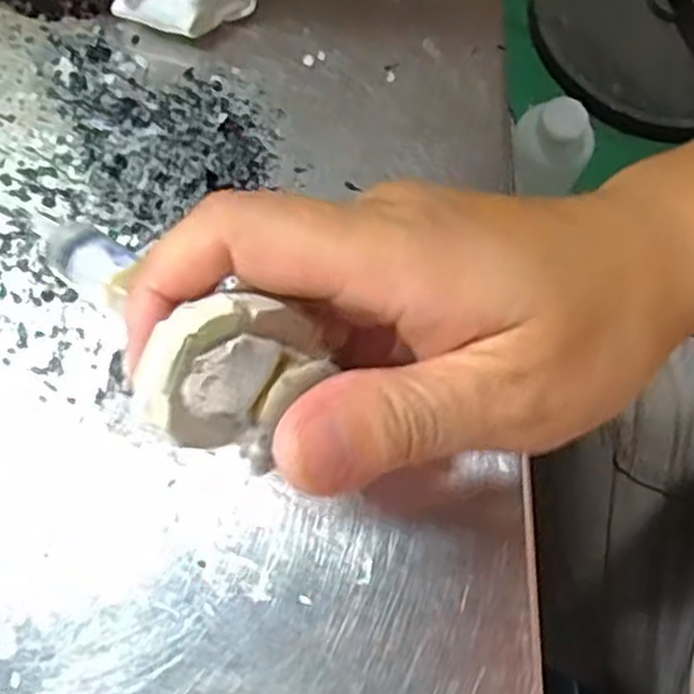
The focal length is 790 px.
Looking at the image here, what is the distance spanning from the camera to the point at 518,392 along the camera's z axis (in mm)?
169

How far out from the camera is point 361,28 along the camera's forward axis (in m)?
0.289

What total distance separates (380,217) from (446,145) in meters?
0.119

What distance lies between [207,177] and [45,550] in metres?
0.125

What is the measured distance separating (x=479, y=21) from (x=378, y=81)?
48 mm

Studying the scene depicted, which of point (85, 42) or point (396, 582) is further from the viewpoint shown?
point (85, 42)

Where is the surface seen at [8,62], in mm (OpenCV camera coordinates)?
(-118, -100, 278)

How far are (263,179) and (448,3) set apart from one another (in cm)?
10.3

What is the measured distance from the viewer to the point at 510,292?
0.167 metres

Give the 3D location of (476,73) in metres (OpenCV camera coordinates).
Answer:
(0.048, -0.101, 0.284)

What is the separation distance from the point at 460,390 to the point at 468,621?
0.324 feet

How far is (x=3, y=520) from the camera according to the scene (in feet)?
0.774

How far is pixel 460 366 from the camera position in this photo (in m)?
0.169

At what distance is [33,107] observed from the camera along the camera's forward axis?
0.896 ft

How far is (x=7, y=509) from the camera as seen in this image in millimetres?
237

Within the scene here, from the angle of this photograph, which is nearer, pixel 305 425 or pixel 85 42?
pixel 305 425

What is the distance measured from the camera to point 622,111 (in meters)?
1.046

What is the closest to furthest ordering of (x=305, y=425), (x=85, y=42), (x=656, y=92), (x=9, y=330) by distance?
(x=305, y=425), (x=9, y=330), (x=85, y=42), (x=656, y=92)

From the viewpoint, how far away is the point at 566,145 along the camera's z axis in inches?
31.63

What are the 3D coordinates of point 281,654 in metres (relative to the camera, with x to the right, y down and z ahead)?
(-0.018, 0.086, 0.228)

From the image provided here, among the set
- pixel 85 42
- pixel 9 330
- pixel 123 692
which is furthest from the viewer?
pixel 85 42

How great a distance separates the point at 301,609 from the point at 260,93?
6.84 inches
